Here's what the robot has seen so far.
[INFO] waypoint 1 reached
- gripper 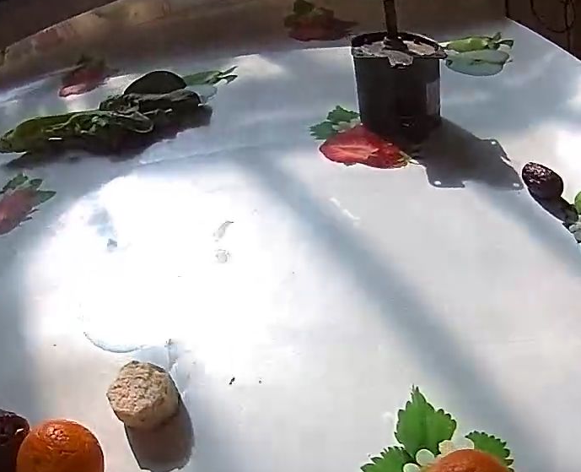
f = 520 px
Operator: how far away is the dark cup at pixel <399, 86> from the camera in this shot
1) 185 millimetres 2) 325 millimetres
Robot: 2
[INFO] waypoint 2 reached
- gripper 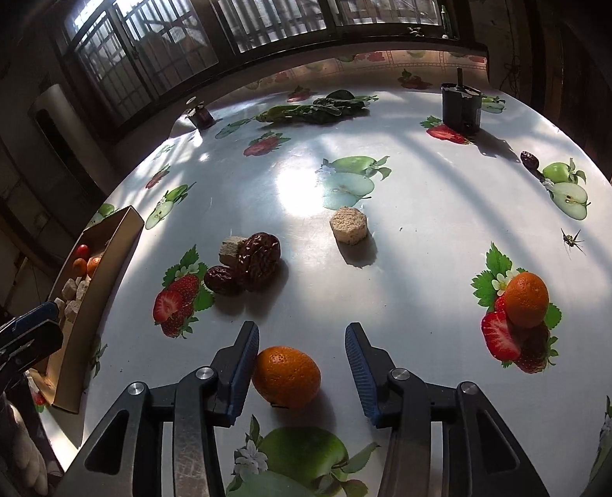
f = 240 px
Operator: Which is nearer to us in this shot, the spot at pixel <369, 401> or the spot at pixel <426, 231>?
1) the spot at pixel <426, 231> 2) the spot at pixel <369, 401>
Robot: 2
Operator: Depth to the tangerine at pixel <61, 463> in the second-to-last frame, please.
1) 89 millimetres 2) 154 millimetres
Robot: 2
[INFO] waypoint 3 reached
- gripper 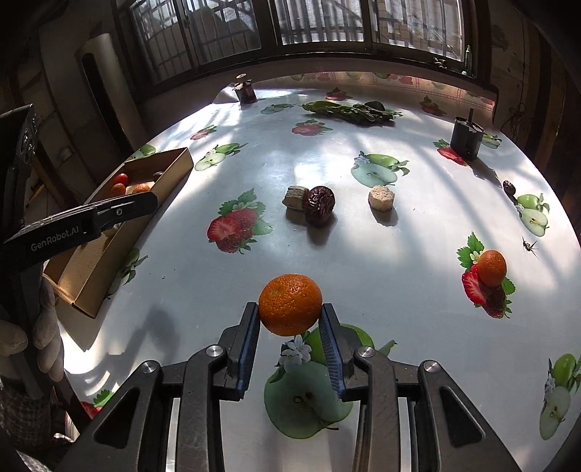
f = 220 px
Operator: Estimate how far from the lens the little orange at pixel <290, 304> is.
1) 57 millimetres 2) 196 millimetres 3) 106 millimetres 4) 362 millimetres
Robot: 3
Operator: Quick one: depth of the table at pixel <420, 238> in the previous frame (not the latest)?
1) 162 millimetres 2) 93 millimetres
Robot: 1
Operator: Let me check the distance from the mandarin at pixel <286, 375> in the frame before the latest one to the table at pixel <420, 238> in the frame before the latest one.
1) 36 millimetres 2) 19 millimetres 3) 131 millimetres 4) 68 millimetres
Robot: 3
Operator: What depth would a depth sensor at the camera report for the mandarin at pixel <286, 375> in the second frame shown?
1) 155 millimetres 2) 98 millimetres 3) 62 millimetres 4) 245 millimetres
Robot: 2
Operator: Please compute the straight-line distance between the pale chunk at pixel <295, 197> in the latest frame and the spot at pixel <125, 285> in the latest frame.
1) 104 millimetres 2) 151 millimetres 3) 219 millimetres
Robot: 3
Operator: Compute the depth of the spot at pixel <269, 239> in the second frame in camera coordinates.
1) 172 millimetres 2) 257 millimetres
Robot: 1
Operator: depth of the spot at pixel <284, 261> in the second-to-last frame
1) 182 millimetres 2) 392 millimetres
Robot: 1
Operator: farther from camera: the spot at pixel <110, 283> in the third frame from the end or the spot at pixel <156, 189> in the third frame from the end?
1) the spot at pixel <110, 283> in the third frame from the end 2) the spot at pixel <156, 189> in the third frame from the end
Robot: 2
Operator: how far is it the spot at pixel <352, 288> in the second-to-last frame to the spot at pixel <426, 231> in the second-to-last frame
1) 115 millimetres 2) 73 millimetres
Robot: 2
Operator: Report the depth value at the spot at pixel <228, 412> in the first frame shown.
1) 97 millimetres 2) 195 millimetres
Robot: 2
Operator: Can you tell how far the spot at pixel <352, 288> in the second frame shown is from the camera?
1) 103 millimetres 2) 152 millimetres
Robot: 2
